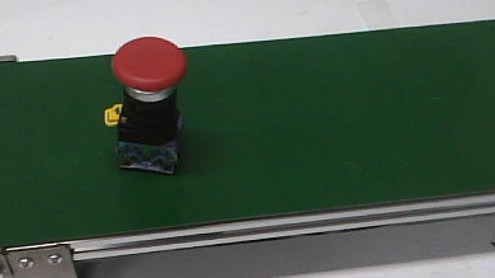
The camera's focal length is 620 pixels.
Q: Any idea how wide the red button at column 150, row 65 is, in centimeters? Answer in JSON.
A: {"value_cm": 3.8}
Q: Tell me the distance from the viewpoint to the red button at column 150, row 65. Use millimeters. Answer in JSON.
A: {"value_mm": 324}
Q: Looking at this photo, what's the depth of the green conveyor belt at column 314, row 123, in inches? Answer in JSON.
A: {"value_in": 15.6}
